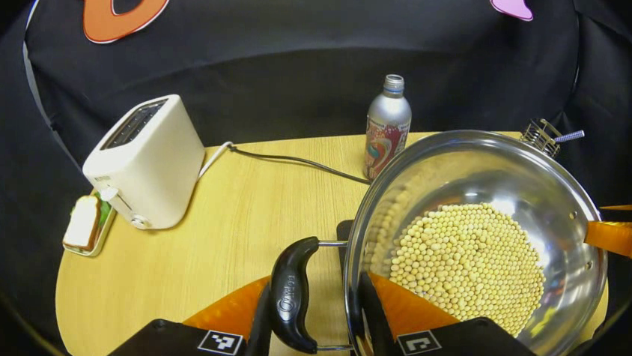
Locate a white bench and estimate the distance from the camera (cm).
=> No white bench in view, so I can't say.
distance from camera to the pot at (475, 243)? Reply in plain English.
=> The depth is 17.7 cm.
